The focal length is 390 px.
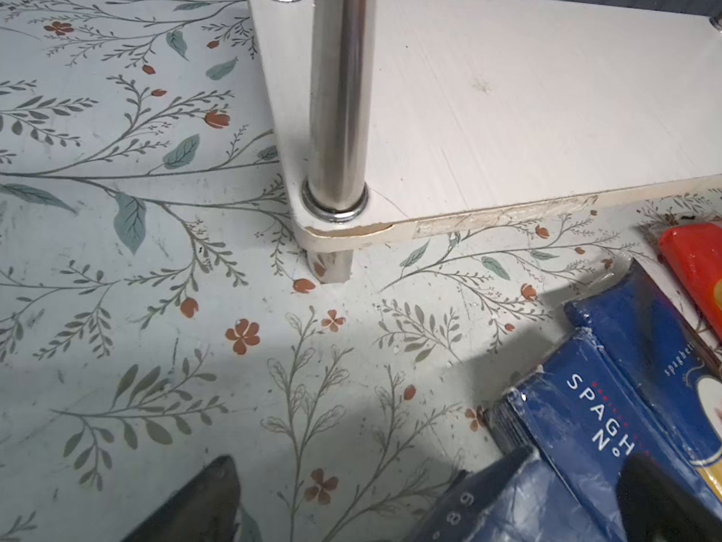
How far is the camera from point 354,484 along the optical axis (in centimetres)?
18.7

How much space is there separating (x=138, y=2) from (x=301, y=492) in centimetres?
35.4

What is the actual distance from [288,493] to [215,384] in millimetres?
59

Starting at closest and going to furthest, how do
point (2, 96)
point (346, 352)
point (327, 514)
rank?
point (327, 514)
point (346, 352)
point (2, 96)

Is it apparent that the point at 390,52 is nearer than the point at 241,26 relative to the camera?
Yes

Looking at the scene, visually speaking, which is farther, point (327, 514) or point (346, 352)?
point (346, 352)

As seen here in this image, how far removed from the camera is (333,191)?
6.52 inches

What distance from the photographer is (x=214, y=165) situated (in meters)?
0.27

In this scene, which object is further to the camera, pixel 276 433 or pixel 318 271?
pixel 318 271

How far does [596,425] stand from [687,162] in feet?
0.62

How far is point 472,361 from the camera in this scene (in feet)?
0.72

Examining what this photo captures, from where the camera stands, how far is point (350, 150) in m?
0.15

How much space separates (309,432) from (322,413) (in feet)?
0.03

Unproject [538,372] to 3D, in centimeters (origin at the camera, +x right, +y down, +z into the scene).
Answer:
(8.9, 4.7, 18.3)

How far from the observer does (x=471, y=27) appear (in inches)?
10.57

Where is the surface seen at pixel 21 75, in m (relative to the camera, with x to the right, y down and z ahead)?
(-0.209, -0.116, 0.281)

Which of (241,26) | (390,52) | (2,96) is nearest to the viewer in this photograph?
(390,52)

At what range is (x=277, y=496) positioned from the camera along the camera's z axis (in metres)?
0.18

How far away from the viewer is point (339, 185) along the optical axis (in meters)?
0.16

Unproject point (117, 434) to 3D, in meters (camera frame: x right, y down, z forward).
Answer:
(-0.102, 0.065, 0.192)

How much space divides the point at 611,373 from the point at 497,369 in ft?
0.20

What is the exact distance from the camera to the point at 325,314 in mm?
226

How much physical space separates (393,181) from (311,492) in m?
0.14
